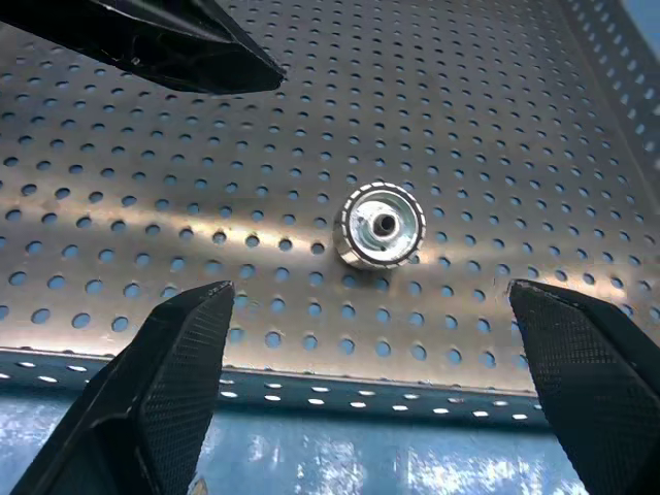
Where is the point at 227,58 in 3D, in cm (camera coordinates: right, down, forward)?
(-3.0, -5.7, 12.4)

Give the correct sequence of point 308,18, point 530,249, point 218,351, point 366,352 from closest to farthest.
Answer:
1. point 218,351
2. point 366,352
3. point 530,249
4. point 308,18

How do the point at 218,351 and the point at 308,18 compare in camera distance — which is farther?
the point at 308,18

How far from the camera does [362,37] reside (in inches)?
12.34

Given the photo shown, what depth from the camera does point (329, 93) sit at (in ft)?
0.884

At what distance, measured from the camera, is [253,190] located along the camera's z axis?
218mm

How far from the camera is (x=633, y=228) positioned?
26.5cm

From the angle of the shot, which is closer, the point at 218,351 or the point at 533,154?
the point at 218,351

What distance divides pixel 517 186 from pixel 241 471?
0.229 m

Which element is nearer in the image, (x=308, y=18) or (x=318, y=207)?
(x=318, y=207)

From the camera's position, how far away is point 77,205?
0.197 m

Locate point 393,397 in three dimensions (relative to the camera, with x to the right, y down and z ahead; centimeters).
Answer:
(2.9, 6.5, 17.3)

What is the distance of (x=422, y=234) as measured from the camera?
196 millimetres

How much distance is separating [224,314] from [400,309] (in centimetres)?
11.7

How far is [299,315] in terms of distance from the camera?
0.610 feet

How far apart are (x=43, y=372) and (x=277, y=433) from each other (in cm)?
10.0

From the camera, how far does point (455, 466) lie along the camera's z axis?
0.593 ft

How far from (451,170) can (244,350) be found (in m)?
0.168

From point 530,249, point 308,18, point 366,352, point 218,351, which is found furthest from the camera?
point 308,18

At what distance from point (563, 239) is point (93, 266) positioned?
0.261 m

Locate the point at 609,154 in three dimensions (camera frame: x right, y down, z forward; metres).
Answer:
(0.214, -0.068, 0.302)

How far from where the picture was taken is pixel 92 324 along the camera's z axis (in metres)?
0.170
